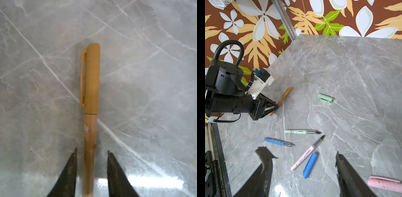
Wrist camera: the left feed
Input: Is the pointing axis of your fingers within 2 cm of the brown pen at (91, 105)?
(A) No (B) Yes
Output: (A) No
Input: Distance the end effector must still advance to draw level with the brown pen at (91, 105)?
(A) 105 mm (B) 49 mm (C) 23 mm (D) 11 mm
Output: (C) 23 mm
